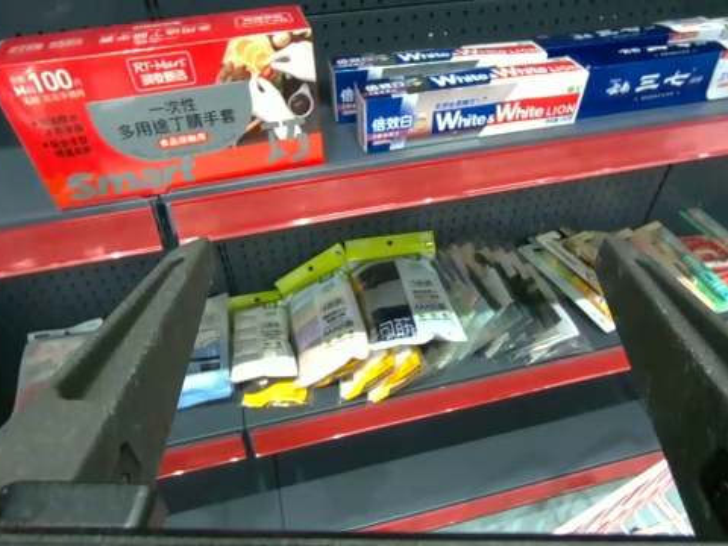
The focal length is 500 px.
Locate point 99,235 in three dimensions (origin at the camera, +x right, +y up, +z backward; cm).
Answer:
(-22.7, 3.1, -42.2)

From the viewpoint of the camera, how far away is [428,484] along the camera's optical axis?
1000 millimetres

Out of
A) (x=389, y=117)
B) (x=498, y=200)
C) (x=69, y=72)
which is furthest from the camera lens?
(x=498, y=200)

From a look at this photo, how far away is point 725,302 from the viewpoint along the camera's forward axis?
843 mm

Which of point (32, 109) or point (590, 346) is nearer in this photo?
point (32, 109)

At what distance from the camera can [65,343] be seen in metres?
0.782

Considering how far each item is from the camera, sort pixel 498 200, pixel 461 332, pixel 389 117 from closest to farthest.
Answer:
pixel 389 117, pixel 461 332, pixel 498 200

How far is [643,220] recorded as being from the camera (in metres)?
1.026

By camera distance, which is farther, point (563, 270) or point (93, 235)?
point (563, 270)

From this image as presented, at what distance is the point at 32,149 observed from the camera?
1.244 feet

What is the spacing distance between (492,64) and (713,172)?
2.512ft

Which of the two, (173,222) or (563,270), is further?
(563,270)

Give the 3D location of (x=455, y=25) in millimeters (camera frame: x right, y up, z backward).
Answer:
(121, 332, -668)

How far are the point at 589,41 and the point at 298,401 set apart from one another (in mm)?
587

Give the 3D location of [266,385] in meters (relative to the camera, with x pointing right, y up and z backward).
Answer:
(-0.149, -0.170, -0.745)

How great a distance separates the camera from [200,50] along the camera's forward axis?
1.204ft

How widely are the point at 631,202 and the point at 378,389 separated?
25.50 inches

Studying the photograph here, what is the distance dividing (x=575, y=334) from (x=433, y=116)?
47.8 cm

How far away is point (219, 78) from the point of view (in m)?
0.382

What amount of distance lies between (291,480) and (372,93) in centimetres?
82.3

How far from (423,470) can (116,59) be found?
0.916m

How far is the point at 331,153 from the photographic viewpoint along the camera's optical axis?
468mm

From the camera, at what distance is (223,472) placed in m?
0.962
